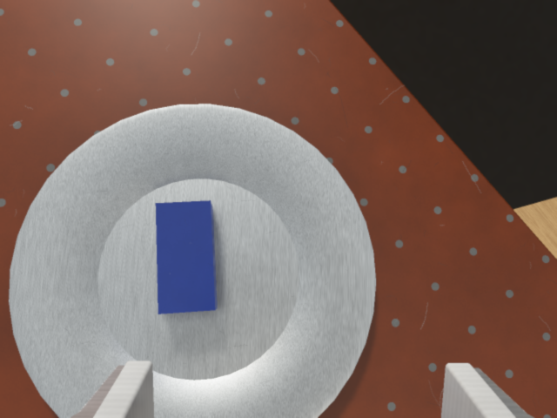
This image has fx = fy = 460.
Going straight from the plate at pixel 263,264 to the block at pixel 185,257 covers 2.0 inches.
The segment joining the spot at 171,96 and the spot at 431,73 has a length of 25.1 inches.
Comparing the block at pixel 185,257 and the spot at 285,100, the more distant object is the spot at 285,100.
